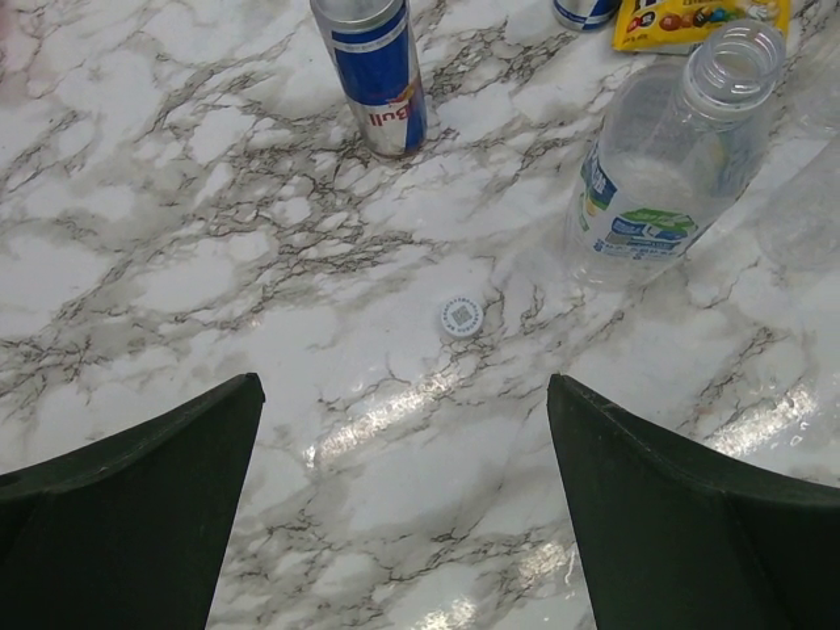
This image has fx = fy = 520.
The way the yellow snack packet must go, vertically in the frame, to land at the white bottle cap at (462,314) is down.
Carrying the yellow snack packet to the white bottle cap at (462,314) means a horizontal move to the left in the frame.
